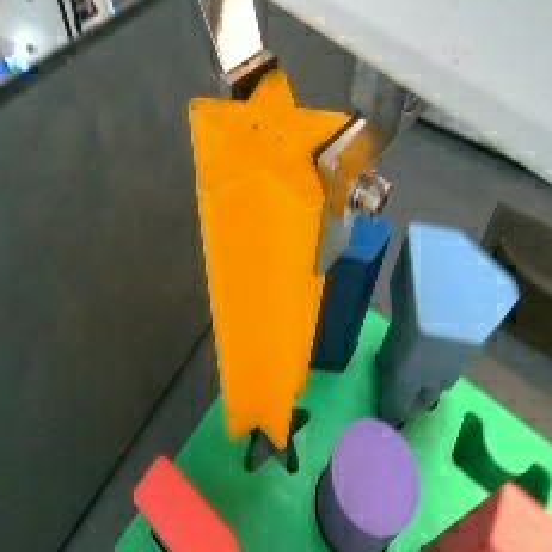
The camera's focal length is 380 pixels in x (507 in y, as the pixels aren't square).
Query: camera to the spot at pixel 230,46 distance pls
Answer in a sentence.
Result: It's 12.9 cm away.
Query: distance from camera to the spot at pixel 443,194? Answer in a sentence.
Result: The spot at pixel 443,194 sits about 49.0 cm away.
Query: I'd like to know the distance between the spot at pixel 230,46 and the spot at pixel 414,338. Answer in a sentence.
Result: The distance is about 14.5 cm.
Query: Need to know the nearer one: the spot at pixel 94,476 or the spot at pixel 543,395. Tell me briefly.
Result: the spot at pixel 94,476
